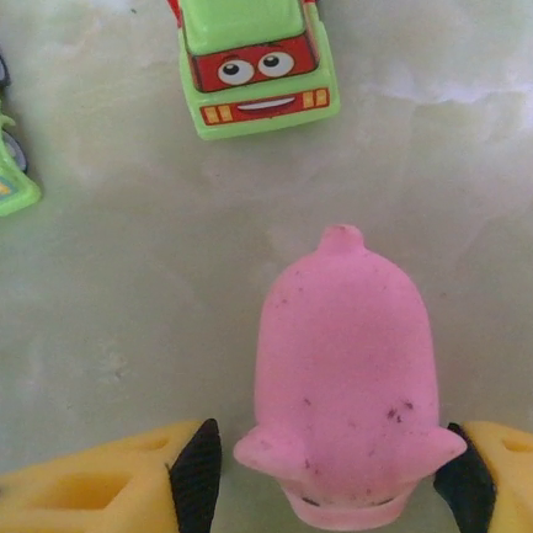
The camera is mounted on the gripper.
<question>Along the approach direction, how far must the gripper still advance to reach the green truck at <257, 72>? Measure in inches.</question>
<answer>0.9 inches</answer>
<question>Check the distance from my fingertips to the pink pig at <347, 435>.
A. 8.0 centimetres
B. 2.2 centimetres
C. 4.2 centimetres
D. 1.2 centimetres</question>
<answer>B.</answer>
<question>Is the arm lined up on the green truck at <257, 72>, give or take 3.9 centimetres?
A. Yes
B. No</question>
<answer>B.</answer>
